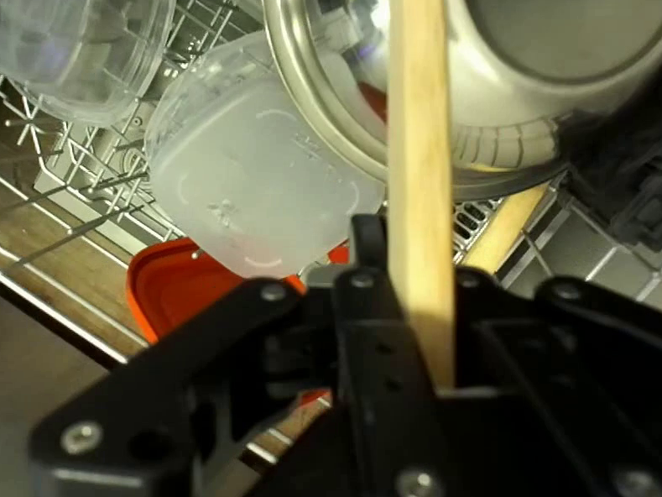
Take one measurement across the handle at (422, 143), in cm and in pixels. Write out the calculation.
Real span ≈ 1.3 cm
Endpoints: (387, 144), (449, 143)
Span in the image = √((449 - 387)² + (144 - 143)²) = 62 px
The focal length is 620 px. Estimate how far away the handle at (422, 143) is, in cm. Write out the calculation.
Distance from the camera = focal length · real span / span in the image = 620 · 1.3 / 62 = 13.0 cm
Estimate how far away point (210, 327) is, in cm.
11.0
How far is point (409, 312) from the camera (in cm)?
12.1
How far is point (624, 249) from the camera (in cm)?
32.9
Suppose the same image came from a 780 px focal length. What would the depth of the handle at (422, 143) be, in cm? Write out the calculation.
Distance from the camera = focal length · real span / span in the image = 780 · 1.3 / 62 = 16.4 cm
